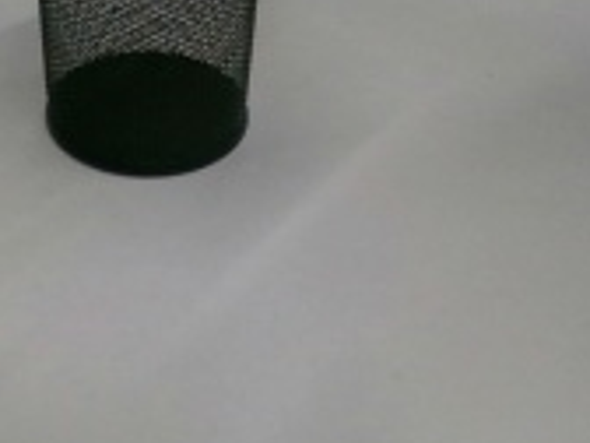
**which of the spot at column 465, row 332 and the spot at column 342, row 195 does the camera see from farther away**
The spot at column 342, row 195.

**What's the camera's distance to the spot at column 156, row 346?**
22.8cm.

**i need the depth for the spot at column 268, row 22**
38.8cm.

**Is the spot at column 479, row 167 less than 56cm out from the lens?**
Yes.

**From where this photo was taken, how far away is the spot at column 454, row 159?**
32.3cm.

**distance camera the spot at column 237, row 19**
26.5cm.

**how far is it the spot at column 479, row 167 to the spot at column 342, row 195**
6.2cm.

